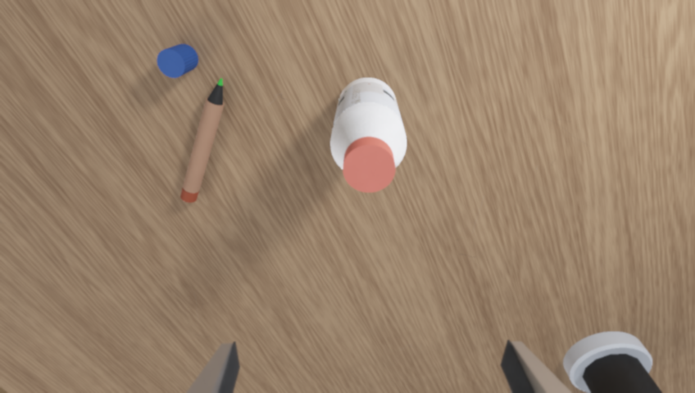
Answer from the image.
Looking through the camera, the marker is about 33.1 cm away.
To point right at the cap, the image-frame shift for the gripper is up.
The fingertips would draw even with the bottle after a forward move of 13.5 cm.
